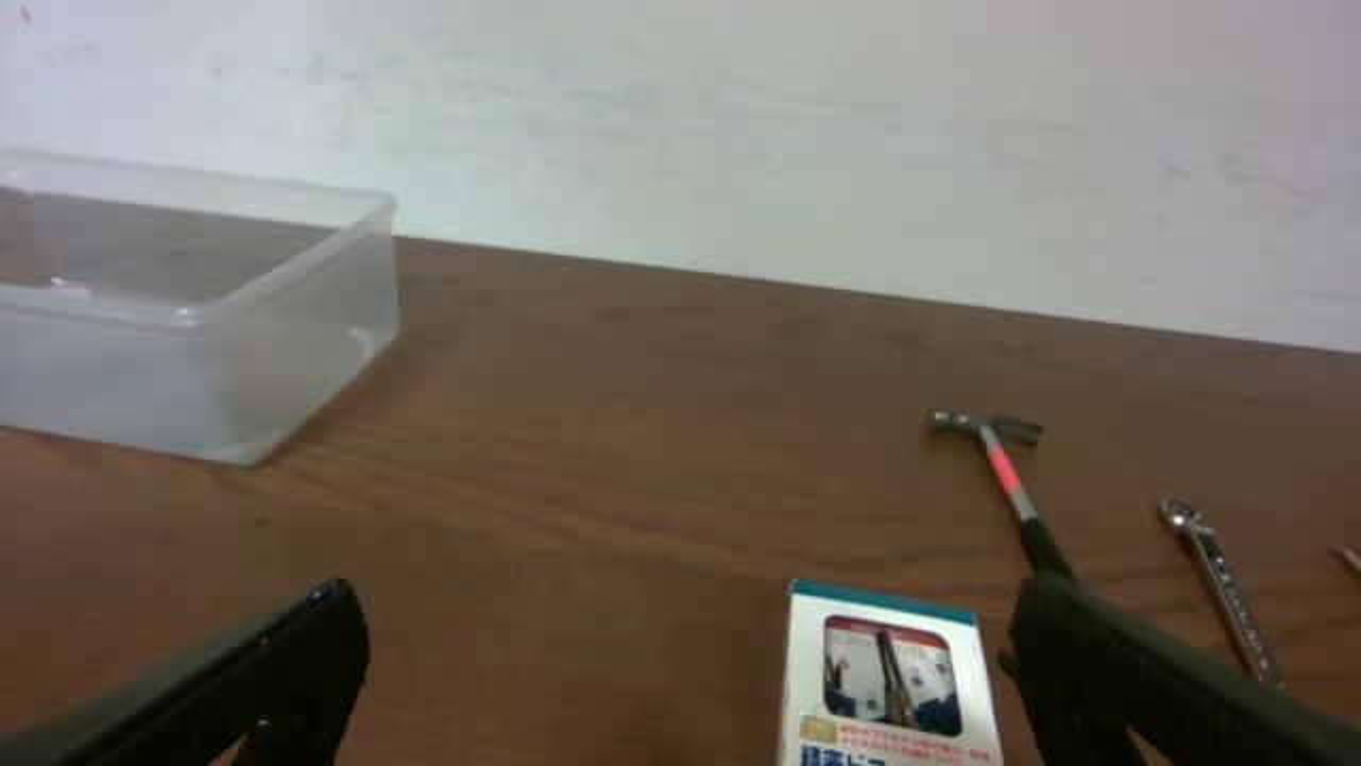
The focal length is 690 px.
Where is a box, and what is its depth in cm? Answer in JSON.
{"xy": [885, 662], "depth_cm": 26.4}
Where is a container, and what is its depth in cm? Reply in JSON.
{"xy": [200, 284], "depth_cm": 50.3}
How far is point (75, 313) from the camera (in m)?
0.31
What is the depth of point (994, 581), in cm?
32.9
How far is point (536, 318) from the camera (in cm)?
52.5
